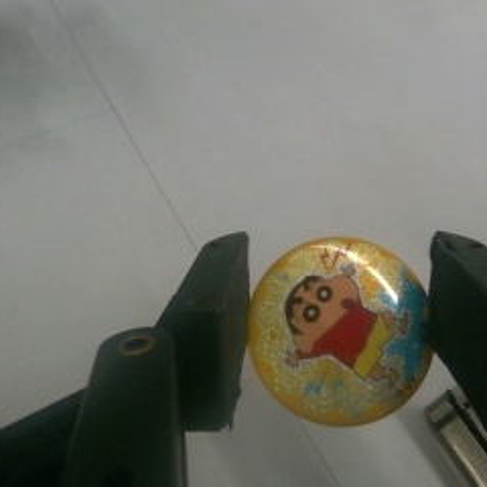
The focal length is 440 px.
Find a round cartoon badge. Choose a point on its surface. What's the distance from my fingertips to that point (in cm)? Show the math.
Where the fingertips would meet: at (336, 268), depth ≈ 11.2 cm
Round cartoon badge: at (339, 352), depth ≈ 8.3 cm
Forward = object depth - fingertip depth = 8.3 - 11.2 = -2.9 cm
Right of the fingertips ≈ -0.2 cm
Down from the fingertips ≈ 1.4 cm
Straight-line distance = √(forward² + right² + down²) = √((-2.9)² + (-0.2)² + 1.4²) = 3.2 cm
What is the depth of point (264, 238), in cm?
20.3
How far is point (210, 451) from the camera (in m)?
0.155
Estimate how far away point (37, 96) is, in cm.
25.0
